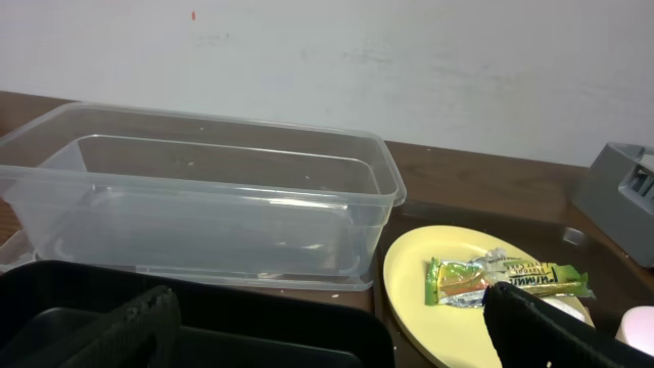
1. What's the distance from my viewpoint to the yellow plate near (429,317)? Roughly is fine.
11 inches.
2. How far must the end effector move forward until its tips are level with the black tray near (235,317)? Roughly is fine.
4 inches.
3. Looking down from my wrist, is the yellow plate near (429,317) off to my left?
No.
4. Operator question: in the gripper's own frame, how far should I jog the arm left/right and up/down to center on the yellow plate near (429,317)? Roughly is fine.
3 inches right, 6 inches down.
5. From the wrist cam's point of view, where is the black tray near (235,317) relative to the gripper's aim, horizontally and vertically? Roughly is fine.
3 inches left, 5 inches down.
